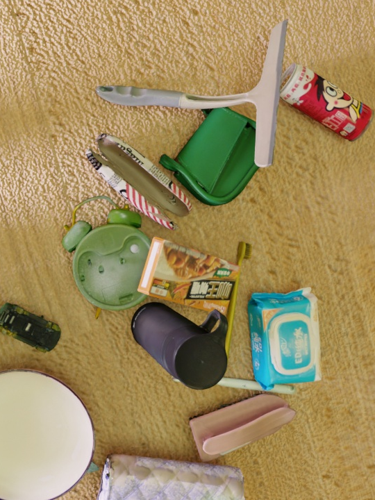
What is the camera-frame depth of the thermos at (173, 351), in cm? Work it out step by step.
Opposite edges: (131, 330), (227, 330)
Actual size across the line of sight ≈ 11.9 cm
Apparent size = 227 − 131 = 96 px
Focal length ≈ 640 px
Distance from the camera = focal length × actual size ÷ apparent size = 640 × 11.9 ÷ 96 = 79.3 cm
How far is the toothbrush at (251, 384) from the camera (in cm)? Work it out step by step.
Opposite edges: (219, 381), (296, 390)
Actual size across the line of sight ≈ 11.2 cm
Apparent size = √((296 − 219)² + (390 − 381)²) = 78 px
Distance from the camera = focal length × actual size ÷ apparent size = 640 × 11.2 ÷ 78 = 91.9 cm
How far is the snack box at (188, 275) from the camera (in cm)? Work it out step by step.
Opposite edges: (145, 263), (232, 291)
Actual size across the line of sight ≈ 12.5 cm
Apparent size = √((232 − 145)² + (291 − 263)²) = 91 px
Distance from the camera = focal length × actual size ÷ apparent size = 640 × 12.5 ÷ 91 = 87.9 cm
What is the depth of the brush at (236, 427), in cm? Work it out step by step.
Opposite edges: (195, 445), (293, 410)
Actual size across the line of sight ≈ 14.7 cm
Apparent size = √((293 − 195)² + (445 − 410)²) = 104 px
Distance from the camera = focal length × actual size ÷ apparent size = 640 × 14.7 ÷ 104 = 90.5 cm
